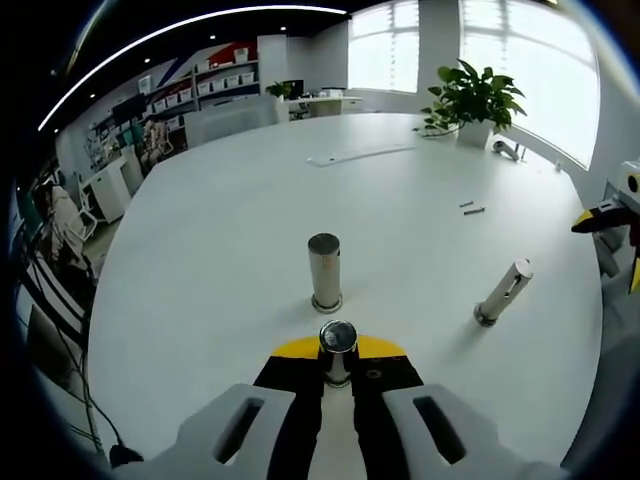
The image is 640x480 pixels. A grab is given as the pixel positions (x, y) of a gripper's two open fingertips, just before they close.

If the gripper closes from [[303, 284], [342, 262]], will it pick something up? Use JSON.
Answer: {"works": true}

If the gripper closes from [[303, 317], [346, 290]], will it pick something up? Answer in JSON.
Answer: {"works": false, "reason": "slips"}

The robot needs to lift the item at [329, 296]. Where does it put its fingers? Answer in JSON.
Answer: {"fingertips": [[295, 277], [354, 273]]}

